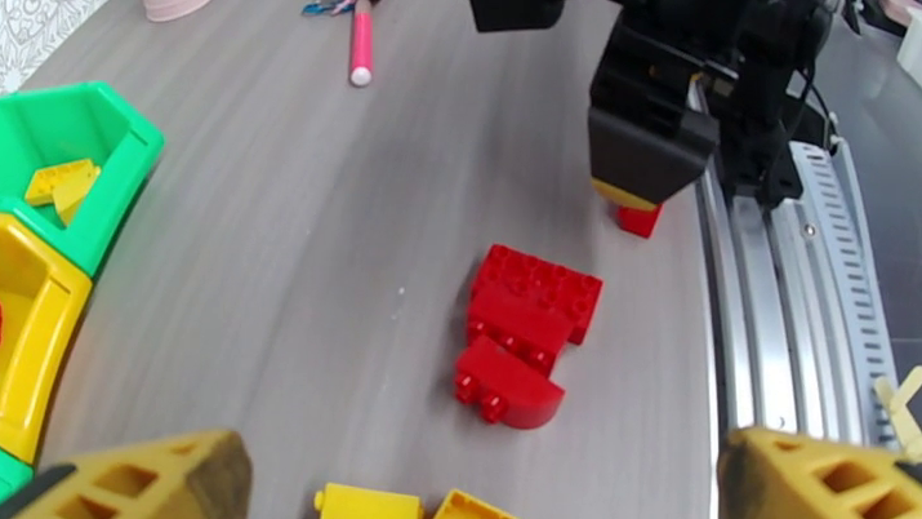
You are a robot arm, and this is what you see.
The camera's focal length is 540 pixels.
**Question:** If a hand at the photo's centre retreats from the green plastic bin located at x=34, y=131, does it go left or right?
a: right
b: left
**Answer:** a: right

**Question:** Which vertical rule-of-thirds line is the green plastic bin located at x=34, y=131 farther from: right or left?
a: left
b: right
**Answer:** b: right

